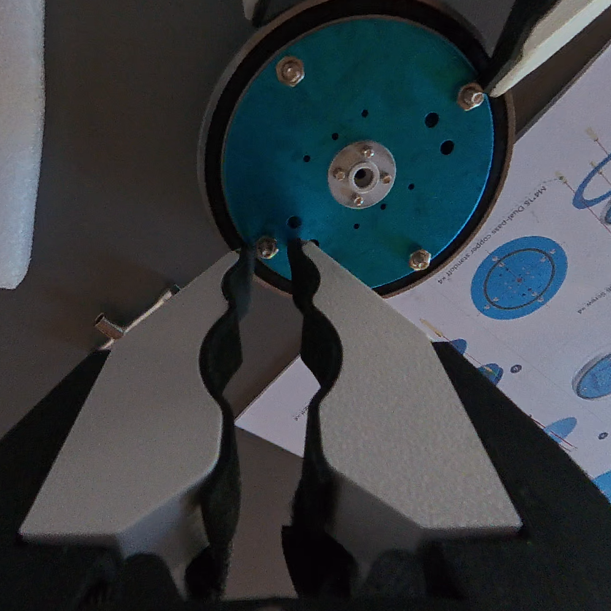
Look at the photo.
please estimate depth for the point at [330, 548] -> 27.7 cm
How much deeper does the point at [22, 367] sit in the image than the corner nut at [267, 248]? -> 4.1 cm
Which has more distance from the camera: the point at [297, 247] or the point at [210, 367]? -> the point at [297, 247]
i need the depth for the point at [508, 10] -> 15.3 cm
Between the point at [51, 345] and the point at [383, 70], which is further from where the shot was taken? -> the point at [51, 345]
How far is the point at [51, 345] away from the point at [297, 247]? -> 11.9 cm
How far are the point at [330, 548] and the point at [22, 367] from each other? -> 18.8 cm
